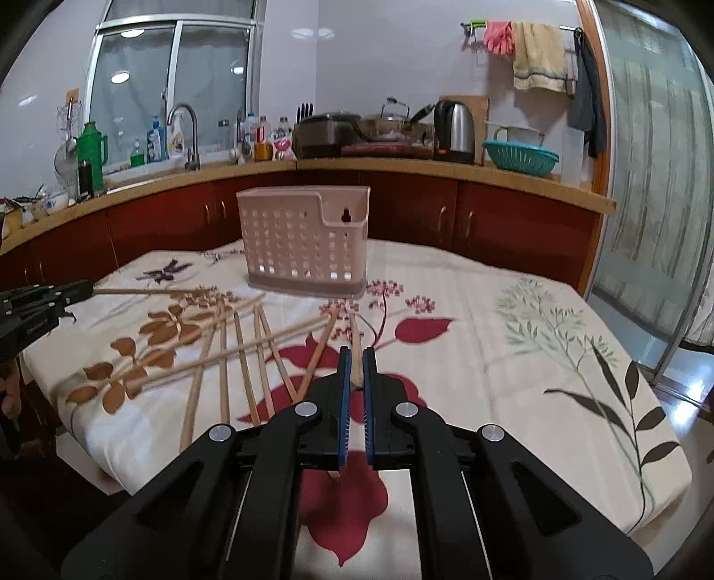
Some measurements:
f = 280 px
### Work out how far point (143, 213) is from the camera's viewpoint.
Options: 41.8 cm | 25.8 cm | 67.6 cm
67.6 cm

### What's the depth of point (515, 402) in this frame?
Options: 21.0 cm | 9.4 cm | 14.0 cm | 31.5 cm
21.0 cm

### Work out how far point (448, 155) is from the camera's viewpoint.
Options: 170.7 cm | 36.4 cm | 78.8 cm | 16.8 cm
78.8 cm

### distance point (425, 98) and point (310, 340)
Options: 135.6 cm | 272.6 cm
135.6 cm

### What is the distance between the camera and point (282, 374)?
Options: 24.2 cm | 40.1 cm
24.2 cm

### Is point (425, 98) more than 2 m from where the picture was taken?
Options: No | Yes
No

